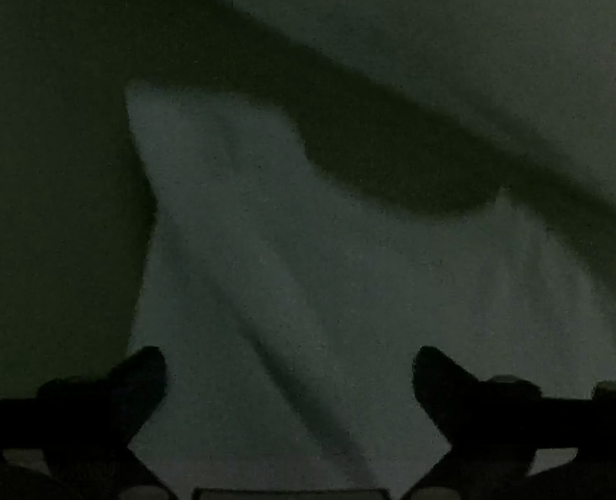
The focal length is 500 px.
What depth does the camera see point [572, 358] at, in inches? Its depth is about 10.6 inches.
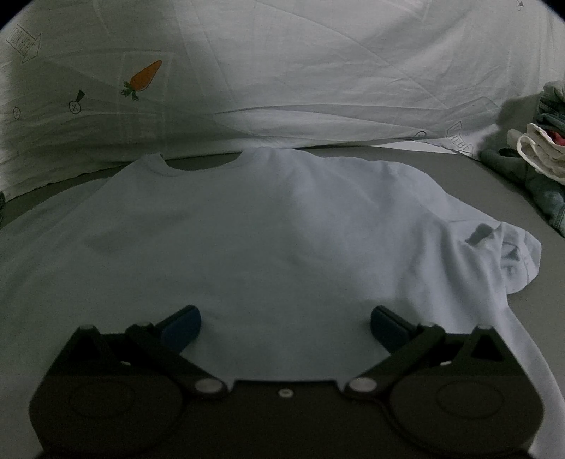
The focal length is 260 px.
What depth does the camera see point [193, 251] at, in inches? Its depth is about 7.8 inches.
